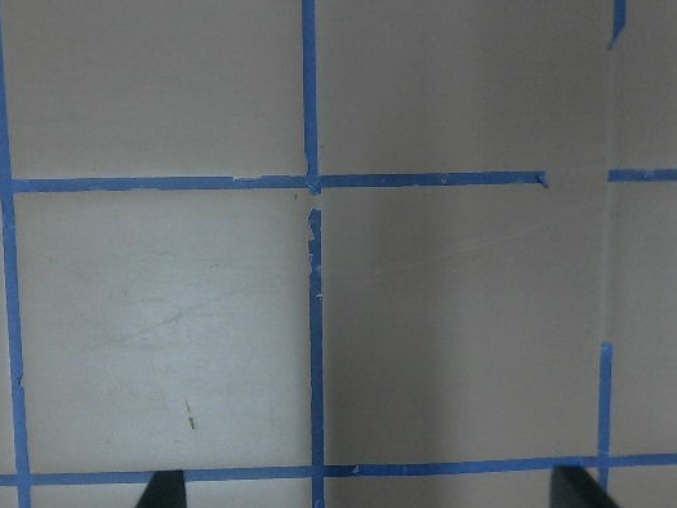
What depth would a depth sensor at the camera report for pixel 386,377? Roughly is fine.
49 centimetres
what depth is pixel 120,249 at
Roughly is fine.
47 centimetres
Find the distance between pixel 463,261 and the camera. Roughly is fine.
49 centimetres
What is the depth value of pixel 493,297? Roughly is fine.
49 centimetres
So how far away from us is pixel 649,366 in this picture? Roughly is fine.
50 centimetres
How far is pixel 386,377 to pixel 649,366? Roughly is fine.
22 centimetres
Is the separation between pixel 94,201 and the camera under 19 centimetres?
no
